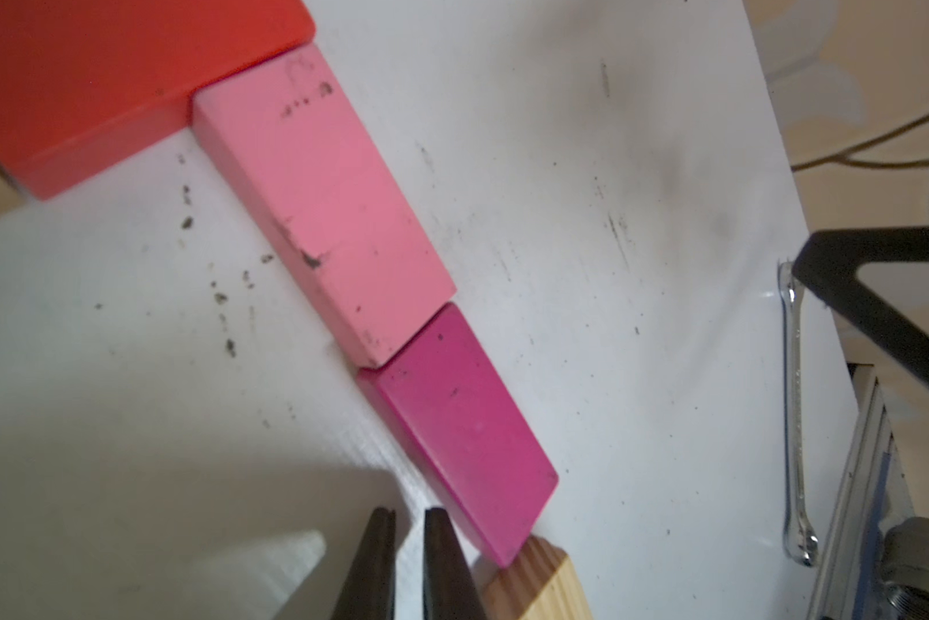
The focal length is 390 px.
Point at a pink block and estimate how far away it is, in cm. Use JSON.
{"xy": [284, 138], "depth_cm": 7.9}
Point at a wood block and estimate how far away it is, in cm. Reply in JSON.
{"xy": [534, 600], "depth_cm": 10.5}
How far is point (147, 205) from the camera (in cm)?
7.6
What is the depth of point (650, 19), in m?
0.176
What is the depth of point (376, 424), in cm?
9.8
